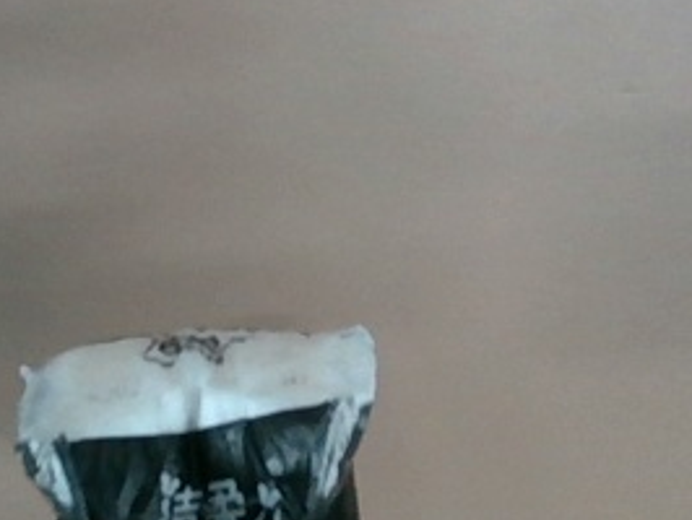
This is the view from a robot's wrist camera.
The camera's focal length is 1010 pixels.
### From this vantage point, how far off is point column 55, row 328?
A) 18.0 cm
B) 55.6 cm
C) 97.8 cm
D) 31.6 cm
D

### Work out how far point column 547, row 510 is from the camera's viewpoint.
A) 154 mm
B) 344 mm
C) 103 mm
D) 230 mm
B

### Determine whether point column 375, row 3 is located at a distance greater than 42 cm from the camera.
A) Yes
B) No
B

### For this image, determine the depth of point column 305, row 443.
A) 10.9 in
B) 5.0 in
B

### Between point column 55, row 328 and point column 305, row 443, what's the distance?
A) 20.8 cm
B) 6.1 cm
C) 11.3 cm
A

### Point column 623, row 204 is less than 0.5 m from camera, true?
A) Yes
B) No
A

